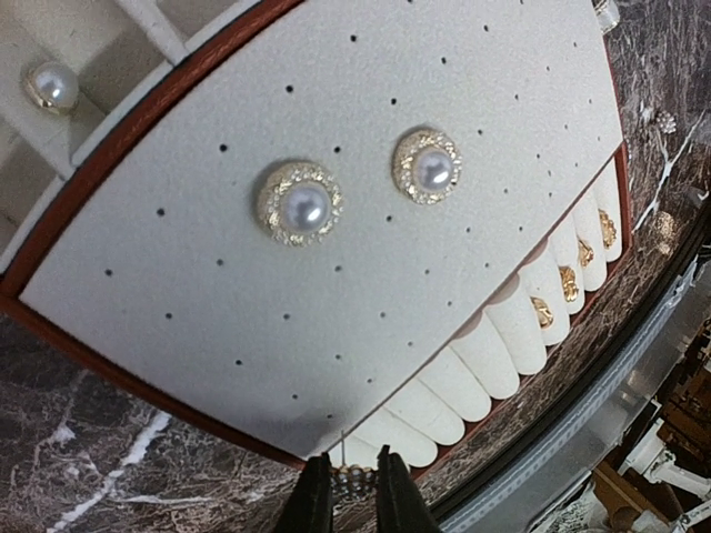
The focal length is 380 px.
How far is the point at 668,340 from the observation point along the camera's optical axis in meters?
0.388

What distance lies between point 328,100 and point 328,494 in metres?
0.078

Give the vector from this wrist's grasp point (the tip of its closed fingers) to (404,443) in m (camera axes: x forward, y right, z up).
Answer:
(0.030, 0.018, -0.007)

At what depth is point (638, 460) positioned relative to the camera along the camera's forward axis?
690 mm

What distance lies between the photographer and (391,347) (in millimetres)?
94

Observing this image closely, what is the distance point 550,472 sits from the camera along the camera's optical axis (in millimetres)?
344

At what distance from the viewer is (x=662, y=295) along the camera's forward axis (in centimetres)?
28.4

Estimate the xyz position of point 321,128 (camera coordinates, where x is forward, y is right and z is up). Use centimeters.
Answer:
(6.2, -0.4, 2.4)

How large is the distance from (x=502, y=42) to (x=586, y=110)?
4.1 centimetres

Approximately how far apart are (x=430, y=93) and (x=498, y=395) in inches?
4.59

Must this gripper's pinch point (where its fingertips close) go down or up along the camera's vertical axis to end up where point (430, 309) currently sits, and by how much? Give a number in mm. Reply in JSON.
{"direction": "up", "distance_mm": 44}

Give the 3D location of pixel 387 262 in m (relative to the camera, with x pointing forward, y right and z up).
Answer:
(0.081, 0.009, 0.001)

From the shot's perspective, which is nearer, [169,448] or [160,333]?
[160,333]

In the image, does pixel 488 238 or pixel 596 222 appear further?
pixel 596 222

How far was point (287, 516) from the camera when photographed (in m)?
0.064

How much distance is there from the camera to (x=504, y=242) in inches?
3.79

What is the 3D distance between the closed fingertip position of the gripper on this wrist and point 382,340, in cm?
3.7

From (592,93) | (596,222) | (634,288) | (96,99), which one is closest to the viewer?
(96,99)

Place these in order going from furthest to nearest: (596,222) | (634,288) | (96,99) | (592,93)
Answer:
(634,288) > (596,222) > (592,93) > (96,99)

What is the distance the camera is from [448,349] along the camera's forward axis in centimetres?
10.8

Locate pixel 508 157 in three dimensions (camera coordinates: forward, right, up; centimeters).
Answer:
(8.4, 3.9, 2.7)

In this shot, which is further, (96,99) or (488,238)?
(488,238)

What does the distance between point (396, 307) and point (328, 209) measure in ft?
0.109

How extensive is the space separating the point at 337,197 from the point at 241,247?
19 millimetres

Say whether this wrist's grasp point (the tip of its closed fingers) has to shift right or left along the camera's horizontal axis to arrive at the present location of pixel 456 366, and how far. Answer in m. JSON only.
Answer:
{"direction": "right", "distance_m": 0.032}

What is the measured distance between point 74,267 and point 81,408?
6.0cm

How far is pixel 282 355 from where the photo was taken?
80 millimetres
